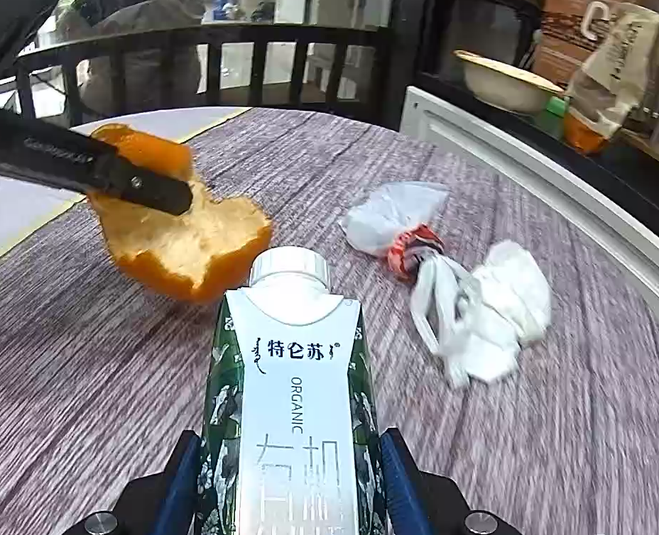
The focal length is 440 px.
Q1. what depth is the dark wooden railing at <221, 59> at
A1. Approximately 121.2cm.

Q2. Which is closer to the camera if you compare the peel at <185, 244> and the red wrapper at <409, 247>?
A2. The peel.

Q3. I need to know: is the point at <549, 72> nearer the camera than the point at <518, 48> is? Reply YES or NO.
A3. YES.

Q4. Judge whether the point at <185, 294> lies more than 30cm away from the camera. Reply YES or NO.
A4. NO.

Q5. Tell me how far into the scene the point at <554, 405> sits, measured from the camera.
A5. Approximately 21.8cm.

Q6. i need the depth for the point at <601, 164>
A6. Approximately 52.6cm.

